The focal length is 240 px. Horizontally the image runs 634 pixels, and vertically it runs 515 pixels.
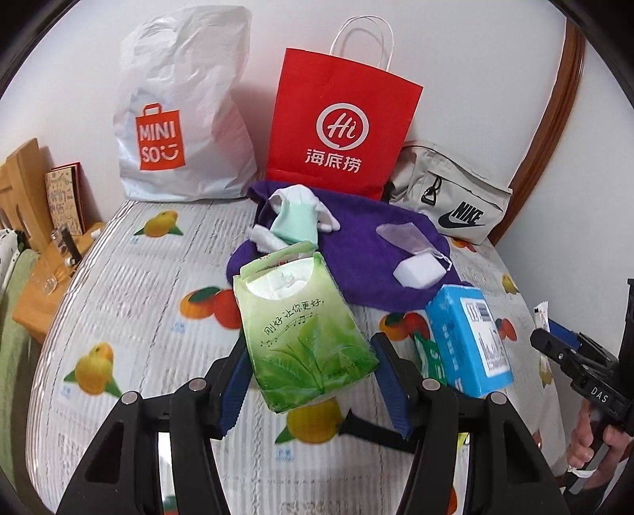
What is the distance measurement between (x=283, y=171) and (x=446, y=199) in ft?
1.084

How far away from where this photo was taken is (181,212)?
1.143 ft

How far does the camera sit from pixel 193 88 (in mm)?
212

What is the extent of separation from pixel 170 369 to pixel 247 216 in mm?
264

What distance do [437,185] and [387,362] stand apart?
1.510ft

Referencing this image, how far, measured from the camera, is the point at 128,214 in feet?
1.057

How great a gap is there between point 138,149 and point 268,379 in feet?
1.237

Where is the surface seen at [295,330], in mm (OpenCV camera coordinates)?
(-8, 24, 103)

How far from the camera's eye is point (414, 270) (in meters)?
0.330

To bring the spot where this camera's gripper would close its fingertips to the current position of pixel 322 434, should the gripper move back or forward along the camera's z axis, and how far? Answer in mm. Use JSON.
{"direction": "forward", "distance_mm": 70}

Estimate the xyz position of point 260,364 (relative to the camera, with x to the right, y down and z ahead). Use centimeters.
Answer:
(-2.2, 3.7, 9.6)

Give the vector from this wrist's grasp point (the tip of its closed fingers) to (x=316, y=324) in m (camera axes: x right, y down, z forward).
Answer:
(0.002, -0.013, -0.025)

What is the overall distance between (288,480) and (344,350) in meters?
0.171

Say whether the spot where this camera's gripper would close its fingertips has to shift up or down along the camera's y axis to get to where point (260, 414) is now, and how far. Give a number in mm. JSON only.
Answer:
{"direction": "down", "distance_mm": 98}

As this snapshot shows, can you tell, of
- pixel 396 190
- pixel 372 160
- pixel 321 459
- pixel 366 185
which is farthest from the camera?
pixel 396 190

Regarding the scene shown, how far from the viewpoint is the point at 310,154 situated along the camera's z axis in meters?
0.380

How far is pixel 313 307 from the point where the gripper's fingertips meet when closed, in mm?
29

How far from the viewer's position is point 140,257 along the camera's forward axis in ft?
0.909

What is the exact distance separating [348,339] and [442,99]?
22.90 inches

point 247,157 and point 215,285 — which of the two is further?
point 247,157

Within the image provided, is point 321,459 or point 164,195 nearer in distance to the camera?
point 321,459

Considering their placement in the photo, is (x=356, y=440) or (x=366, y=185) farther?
(x=366, y=185)

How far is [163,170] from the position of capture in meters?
0.288

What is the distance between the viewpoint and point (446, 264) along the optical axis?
1.233ft

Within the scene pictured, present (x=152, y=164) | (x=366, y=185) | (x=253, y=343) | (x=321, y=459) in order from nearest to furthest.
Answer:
(x=253, y=343)
(x=321, y=459)
(x=152, y=164)
(x=366, y=185)

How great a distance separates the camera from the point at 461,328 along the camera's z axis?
0.255 meters

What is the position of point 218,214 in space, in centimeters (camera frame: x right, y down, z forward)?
(-15.4, -9.9, 36.7)
